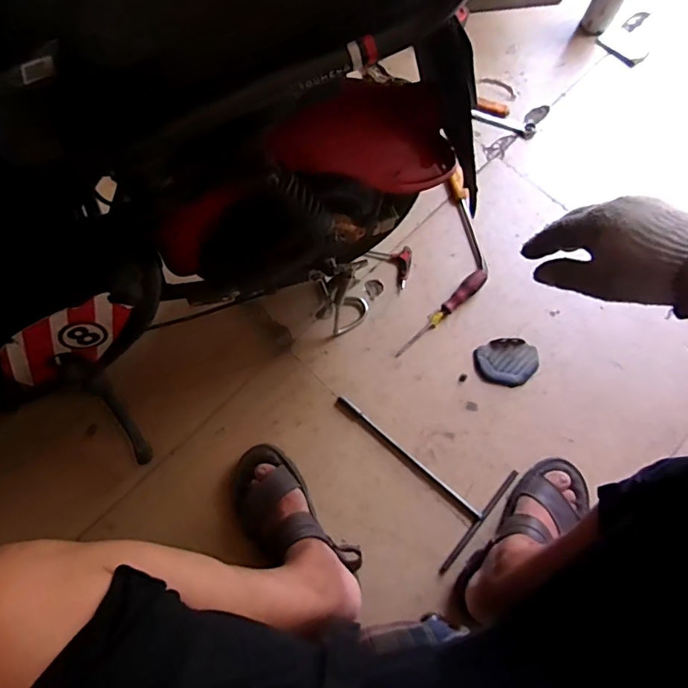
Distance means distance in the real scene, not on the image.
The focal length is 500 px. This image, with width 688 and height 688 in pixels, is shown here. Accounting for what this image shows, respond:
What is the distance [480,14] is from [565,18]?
21.5 cm

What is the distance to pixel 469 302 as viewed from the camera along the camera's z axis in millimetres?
929

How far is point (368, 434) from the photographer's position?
0.855 meters

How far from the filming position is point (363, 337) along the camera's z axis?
2.985 ft

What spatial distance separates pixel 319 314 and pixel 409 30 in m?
0.437

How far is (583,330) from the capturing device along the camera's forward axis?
0.933 metres

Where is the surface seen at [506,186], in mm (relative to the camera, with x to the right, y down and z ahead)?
(328, -318, 1021)

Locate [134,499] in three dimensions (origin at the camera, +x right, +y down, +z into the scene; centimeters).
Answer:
(-34.0, 25.2, 80.2)

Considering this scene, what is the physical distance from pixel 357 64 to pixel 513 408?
64.6cm

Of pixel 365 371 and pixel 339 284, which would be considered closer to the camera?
pixel 339 284

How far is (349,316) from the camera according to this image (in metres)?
0.917

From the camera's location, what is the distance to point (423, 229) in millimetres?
976

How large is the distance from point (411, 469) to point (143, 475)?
442 millimetres

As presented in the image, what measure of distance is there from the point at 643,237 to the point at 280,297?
639mm

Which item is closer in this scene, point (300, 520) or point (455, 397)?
point (300, 520)

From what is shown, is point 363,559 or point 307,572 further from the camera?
point 363,559

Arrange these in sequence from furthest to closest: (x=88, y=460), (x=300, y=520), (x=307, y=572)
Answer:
1. (x=88, y=460)
2. (x=300, y=520)
3. (x=307, y=572)

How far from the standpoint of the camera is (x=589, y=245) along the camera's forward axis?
438 mm

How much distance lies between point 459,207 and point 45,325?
766mm

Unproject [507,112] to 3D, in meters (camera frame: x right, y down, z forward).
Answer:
(0.344, -0.490, 1.067)

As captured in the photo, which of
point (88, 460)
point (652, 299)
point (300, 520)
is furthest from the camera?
point (88, 460)

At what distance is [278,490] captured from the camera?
2.453 feet

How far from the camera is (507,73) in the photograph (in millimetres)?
1132
